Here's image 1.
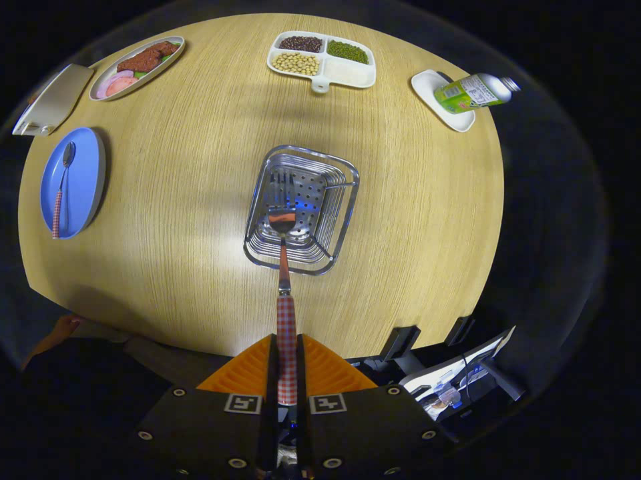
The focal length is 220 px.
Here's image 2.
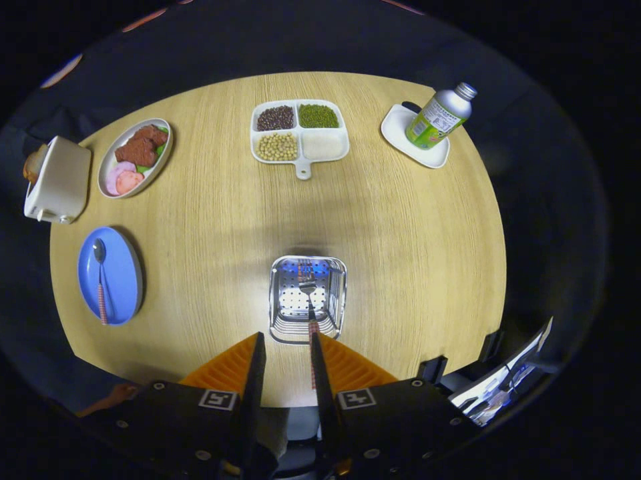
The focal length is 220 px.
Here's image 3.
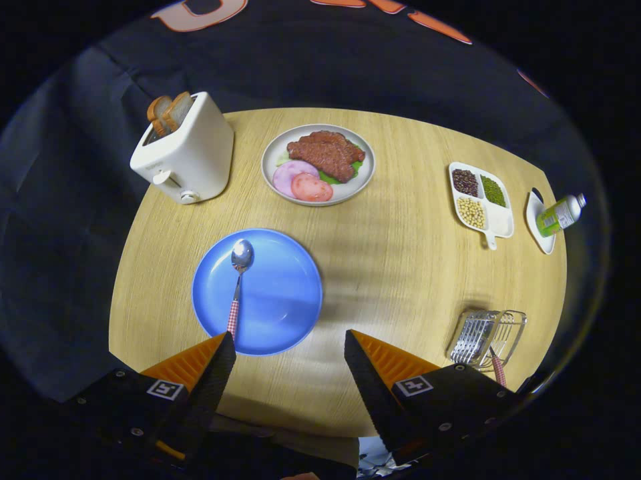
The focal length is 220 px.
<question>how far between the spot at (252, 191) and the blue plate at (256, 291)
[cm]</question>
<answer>20.8 cm</answer>
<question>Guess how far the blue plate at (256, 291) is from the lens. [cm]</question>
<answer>30.7 cm</answer>
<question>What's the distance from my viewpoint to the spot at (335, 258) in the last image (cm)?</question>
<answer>32.7 cm</answer>
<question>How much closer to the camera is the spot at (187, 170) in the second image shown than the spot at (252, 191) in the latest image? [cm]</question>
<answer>7.2 cm</answer>
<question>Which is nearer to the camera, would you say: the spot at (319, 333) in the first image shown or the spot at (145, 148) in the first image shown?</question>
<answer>the spot at (145, 148) in the first image shown</answer>
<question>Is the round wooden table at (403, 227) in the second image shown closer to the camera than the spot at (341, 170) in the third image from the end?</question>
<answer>no</answer>
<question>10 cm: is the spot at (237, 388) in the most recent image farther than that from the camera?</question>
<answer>yes</answer>
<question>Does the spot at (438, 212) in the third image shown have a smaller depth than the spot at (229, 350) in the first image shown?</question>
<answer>no</answer>
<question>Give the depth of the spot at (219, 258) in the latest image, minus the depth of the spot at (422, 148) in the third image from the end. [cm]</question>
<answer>5.1 cm</answer>
